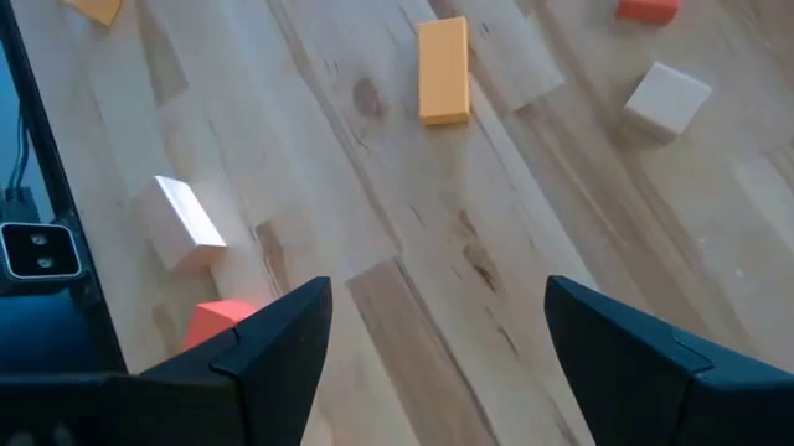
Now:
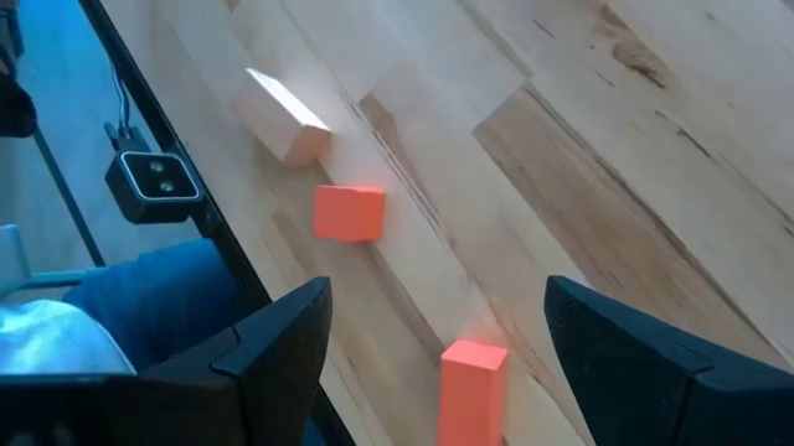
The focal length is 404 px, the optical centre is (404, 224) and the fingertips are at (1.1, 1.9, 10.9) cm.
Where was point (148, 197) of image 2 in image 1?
[20, 276]
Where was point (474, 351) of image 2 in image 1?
out of view
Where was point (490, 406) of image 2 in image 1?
out of view
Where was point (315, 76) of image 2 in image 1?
[223, 192]
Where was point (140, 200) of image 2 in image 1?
[10, 278]
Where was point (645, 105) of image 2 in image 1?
[479, 301]
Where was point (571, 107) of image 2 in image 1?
[426, 285]
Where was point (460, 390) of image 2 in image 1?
out of view
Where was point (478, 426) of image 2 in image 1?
out of view
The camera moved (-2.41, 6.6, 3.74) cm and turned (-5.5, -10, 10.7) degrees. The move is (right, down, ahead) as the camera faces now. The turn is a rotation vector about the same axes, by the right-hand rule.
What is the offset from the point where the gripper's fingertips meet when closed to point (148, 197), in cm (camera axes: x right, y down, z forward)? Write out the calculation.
Same point in image 1: (20, 276)
Lens distortion: small
Corrected for the turn = (20, 276) rotated by (5.5, 10, -10.7) degrees = (150, 287)
Disparity in y = 287 - 197 = 90 px
Pixels from centre = 287 - 224 = 63 px
Depth = (focal length * move down - pixels from centre * move ahead) / disparity = (404 * 6.6 - 63 * 3.74) / 90 = (2666.4 - 235.62) / 90 = 2430.78 / 90 = 27.0 cm
Right of the camera: about -17.3 cm
Down from the camera: about -1.8 cm
Offset = (right, down, depth) - fingertips = (-17.3, -1.8, 27.0) - (1.1, 1.9, 10.9) = (-18.4, -3.7, 16.1) cm
Between the fingers? no
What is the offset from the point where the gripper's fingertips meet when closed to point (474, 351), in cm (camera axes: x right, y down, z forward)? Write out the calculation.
Same point in image 1: out of view, so can't triangulate
Depth by eye: about 21.5 cm
Right of the camera = (x - centre x) * depth / focal length = (474 - 404) * 21.5 / 404 = 3.7 cm
Down from the camera = (y - centre y) * depth / focal length = (351 - 224) * 21.5 / 404 = 6.8 cm
Offset = (right, down, depth) - fingertips = (3.7, 6.8, 21.5) - (1.1, 1.9, 10.9) = (2.6, 4.9, 10.6) cm
Between the fingers? no
